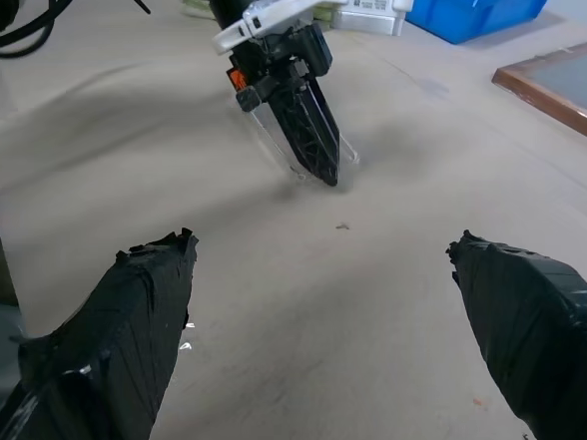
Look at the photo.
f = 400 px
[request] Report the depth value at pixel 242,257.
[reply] Roughly 22.0 cm.
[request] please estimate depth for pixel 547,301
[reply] Roughly 6.8 cm.
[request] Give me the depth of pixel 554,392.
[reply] Roughly 6.5 cm.
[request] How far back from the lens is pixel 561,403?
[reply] Roughly 6.4 cm.
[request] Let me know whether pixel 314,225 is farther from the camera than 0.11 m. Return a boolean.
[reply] True
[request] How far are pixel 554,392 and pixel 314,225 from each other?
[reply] Roughly 18.0 cm.
